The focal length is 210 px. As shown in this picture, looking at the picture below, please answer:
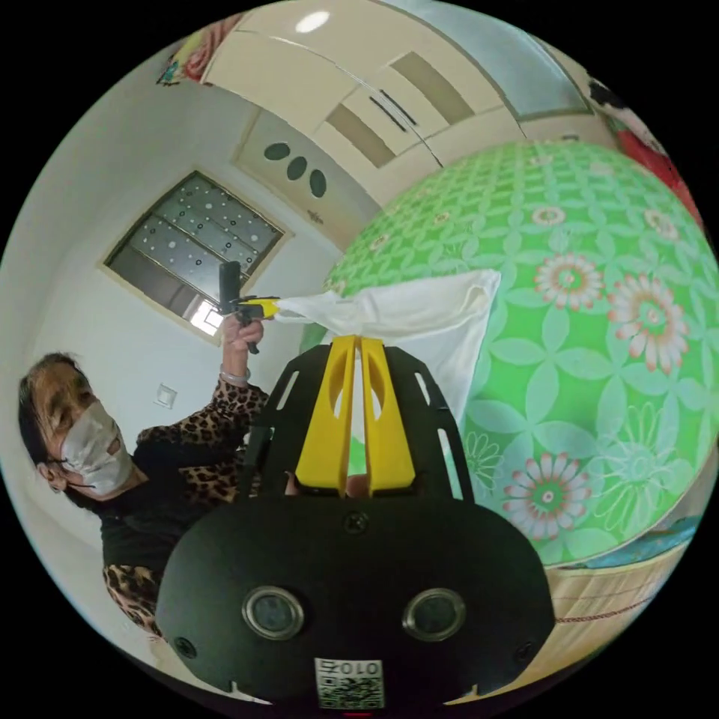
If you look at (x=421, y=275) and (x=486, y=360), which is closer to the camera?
(x=486, y=360)

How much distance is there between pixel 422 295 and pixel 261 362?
196.3cm

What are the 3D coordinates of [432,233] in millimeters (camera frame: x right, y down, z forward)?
(163, -310, 411)

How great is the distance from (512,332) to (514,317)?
22 millimetres

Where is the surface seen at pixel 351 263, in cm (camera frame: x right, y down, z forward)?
(-3.5, -36.2, 67.3)

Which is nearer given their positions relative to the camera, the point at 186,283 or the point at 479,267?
the point at 479,267

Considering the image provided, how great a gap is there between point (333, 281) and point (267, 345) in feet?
5.031

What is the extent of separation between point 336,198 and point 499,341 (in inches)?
86.32

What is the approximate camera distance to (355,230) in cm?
195.4

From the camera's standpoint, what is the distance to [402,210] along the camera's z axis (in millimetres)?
606

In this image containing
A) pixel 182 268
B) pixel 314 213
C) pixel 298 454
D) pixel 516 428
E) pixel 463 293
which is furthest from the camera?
pixel 314 213

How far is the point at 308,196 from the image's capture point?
1693 millimetres

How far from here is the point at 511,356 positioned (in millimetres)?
198

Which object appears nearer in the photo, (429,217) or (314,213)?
(429,217)

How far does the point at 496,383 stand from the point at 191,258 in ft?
7.917

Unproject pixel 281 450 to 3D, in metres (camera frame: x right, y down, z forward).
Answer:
(-0.028, 0.028, 0.067)

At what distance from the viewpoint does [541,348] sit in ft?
0.575

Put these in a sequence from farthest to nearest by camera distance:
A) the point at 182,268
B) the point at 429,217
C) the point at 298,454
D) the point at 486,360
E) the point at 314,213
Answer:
the point at 314,213
the point at 182,268
the point at 429,217
the point at 486,360
the point at 298,454

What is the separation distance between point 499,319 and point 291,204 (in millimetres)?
2552

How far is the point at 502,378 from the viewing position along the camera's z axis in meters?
0.198

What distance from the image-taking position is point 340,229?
200.6 cm

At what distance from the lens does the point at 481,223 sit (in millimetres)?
312

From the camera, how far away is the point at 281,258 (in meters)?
1.989
